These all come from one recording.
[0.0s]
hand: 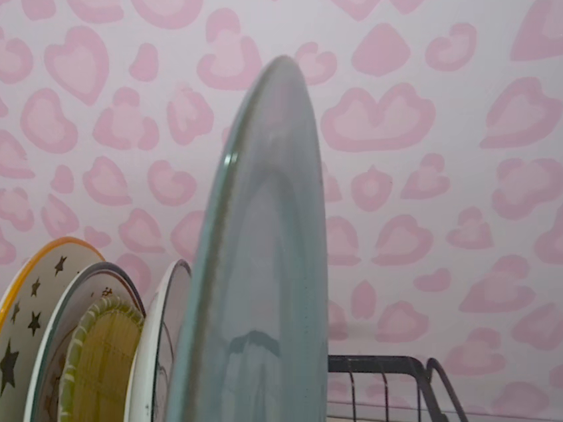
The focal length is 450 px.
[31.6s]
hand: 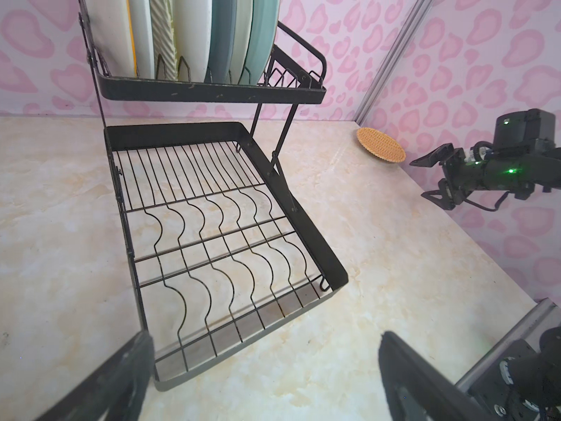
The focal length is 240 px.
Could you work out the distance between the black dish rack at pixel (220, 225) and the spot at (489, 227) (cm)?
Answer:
74.0
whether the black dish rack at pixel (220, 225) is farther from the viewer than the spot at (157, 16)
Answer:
Yes.
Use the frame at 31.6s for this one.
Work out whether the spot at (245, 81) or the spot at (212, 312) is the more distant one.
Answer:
spot at (212, 312)
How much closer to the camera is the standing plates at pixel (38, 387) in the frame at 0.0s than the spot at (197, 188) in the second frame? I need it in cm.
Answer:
27.7
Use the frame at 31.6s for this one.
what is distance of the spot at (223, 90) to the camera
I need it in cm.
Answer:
24.0
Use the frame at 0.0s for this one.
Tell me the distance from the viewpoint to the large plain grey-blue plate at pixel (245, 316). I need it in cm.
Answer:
13.0
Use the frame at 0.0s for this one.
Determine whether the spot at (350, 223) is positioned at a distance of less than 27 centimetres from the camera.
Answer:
No.
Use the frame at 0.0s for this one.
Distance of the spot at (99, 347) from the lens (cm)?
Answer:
24.9
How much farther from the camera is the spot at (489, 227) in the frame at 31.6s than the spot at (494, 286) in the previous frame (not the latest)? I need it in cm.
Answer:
12.8
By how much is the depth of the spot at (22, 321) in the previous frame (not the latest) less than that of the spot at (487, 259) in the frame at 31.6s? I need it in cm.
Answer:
44.0
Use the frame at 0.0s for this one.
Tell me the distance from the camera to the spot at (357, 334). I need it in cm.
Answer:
60.8
